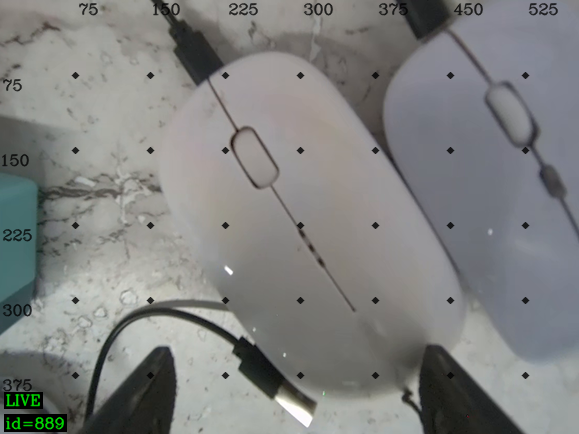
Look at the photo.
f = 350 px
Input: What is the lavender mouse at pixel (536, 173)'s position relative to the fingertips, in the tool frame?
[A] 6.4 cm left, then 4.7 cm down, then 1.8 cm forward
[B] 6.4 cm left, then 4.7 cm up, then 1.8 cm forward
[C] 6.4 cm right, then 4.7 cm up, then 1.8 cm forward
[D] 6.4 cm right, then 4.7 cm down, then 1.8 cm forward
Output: C
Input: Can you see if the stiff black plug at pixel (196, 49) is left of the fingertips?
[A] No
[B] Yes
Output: B
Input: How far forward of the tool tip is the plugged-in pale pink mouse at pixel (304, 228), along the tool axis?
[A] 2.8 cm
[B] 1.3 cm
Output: B
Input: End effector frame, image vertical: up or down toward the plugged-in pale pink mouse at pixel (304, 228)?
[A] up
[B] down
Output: A
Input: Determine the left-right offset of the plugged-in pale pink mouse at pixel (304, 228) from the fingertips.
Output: 0.4 cm right.
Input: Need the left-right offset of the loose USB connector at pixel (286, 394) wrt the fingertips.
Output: 0.1 cm left.
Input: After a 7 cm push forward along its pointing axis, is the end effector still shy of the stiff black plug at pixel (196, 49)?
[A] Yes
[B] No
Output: B
